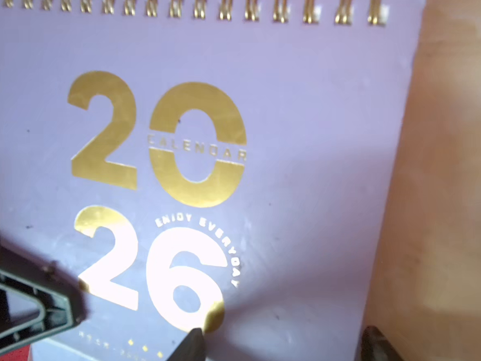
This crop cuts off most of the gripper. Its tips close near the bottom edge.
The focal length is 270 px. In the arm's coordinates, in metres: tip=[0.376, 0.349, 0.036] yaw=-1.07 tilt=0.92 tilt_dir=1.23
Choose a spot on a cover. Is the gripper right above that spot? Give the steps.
Cover: pixel (269, 100)
Spot straight below the gripper: (281, 346)
Offset right in the image: about 0.017 m (as if seen from straight overhead; perspective puts the point's pixel left of the landing spot)
Offset up in the image: about 0.069 m
Image right, in the arm's axes = (cos(yaw), sin(yaw)) = (cos(-1.07), sin(-1.07)) = (0.480, -0.877)
Image up, in the arm's axes = (-sin(yaw), cos(yaw)) = (0.877, 0.480)
Move = offset right * image right + offset up * image up = 0.017 * (0.480, -0.877) + 0.069 * (0.877, 0.480) = (0.069, 0.018) m
Goal = tip + move = (0.376, 0.349) + (0.069, 0.018) = (0.445, 0.367) m
Distance to move = sqrt(0.069^2 + 0.018^2) = 0.071 m
Lined up (within 0.02 m)? 0.071 >= 0.02, so no
